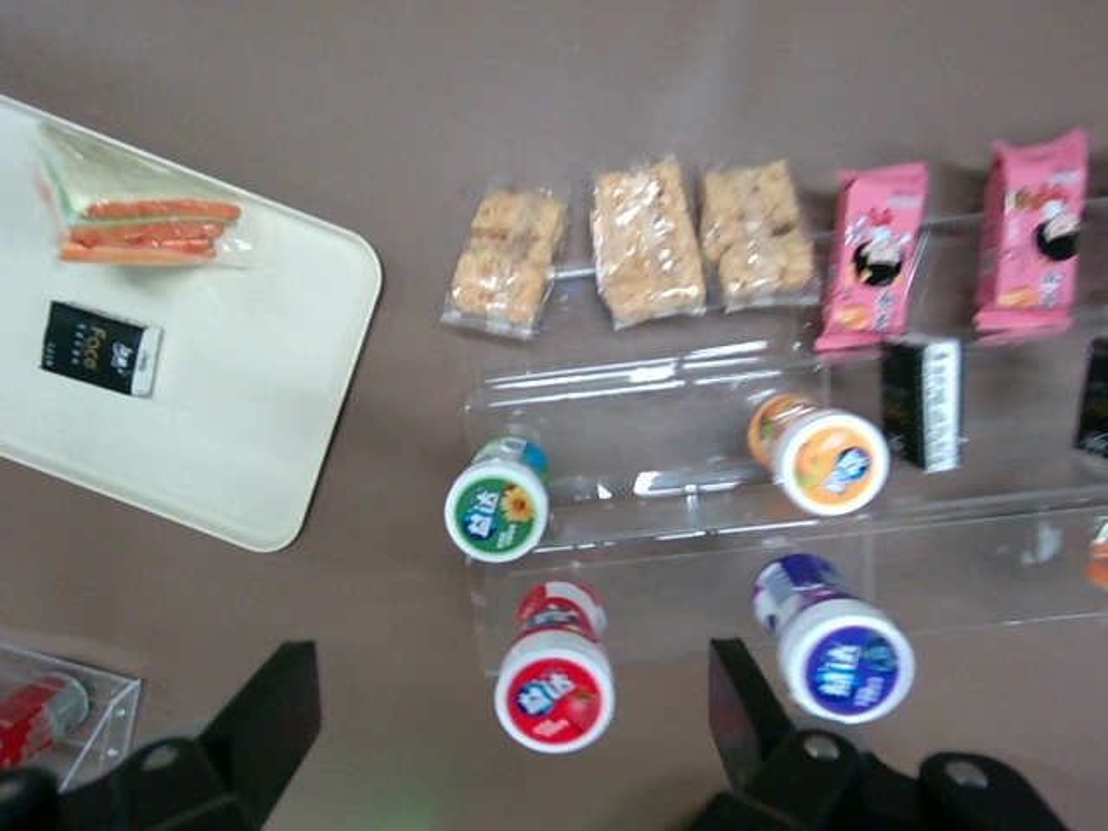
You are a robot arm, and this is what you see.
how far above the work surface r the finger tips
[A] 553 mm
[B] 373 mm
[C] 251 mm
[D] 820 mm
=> B
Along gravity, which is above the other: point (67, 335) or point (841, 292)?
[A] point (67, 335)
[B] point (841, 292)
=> B
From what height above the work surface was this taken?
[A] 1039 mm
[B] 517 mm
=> B
